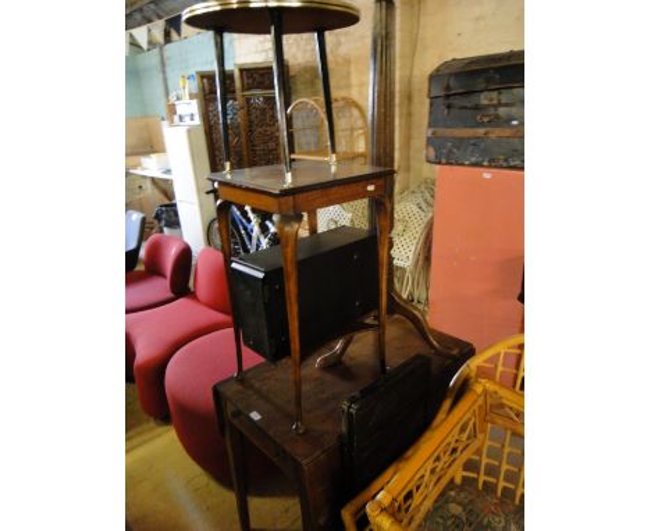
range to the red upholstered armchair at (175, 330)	2.3 m
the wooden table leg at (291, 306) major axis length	0.5 m
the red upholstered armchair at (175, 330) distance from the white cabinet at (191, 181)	1.7 m
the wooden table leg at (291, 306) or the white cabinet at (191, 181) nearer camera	The wooden table leg
